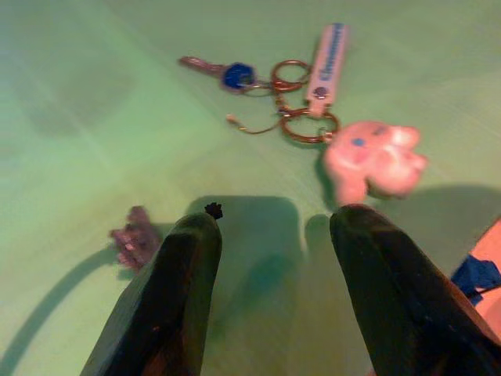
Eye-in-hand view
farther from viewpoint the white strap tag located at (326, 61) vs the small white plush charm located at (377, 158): the white strap tag
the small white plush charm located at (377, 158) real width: 4 centimeters
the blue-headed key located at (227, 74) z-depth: 17 centimeters
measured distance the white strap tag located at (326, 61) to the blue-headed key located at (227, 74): 5 centimeters
